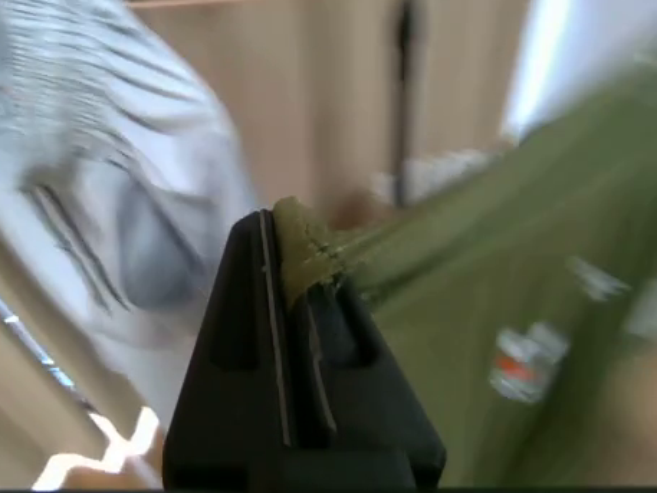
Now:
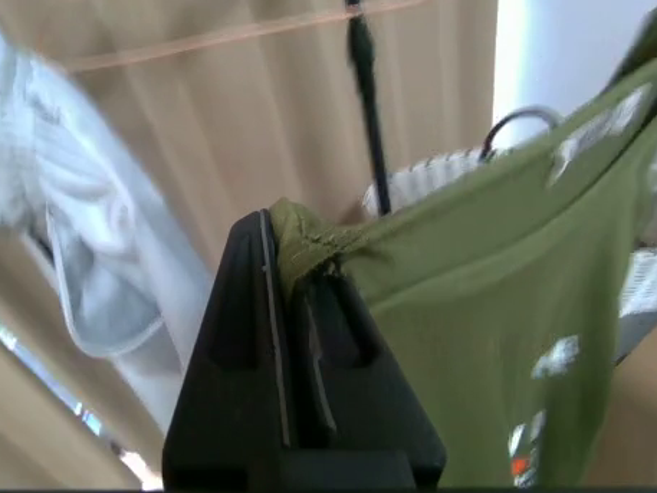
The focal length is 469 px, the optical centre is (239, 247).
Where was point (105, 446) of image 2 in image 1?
[75, 402]
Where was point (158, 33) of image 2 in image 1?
out of view
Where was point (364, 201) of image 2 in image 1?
[374, 188]
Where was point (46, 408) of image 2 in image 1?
[18, 362]
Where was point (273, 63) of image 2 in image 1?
[302, 32]
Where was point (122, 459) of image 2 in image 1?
[91, 415]
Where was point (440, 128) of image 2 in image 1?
[458, 124]
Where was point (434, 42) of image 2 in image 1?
[470, 33]
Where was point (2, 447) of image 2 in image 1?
out of view
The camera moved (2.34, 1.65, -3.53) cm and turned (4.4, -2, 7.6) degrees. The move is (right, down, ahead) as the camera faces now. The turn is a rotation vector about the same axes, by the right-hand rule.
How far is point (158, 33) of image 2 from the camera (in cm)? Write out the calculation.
Same point in image 1: out of view, so can't triangulate
Depth by eye ≈ 63.1 cm
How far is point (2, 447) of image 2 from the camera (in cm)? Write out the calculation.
Same point in image 1: out of view, so can't triangulate
Depth by eye ≈ 75.0 cm
